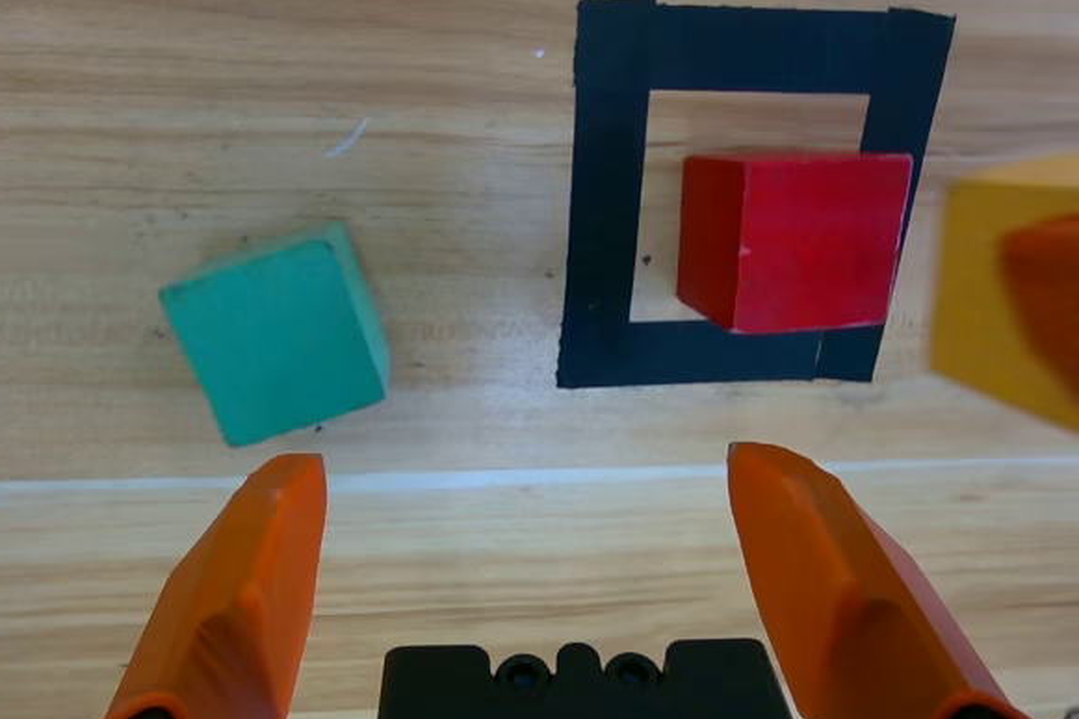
the red cube at column 792, row 238 width estimate ... 5.3 cm
further back: the red cube at column 792, row 238 or the black tape rectangle at column 606, row 262 ... the black tape rectangle
distance between the red cube at column 792, row 238 and the black tape rectangle at column 606, row 262 ... 5.4 cm
the green cube at column 275, row 337 z-depth ... 16.5 cm
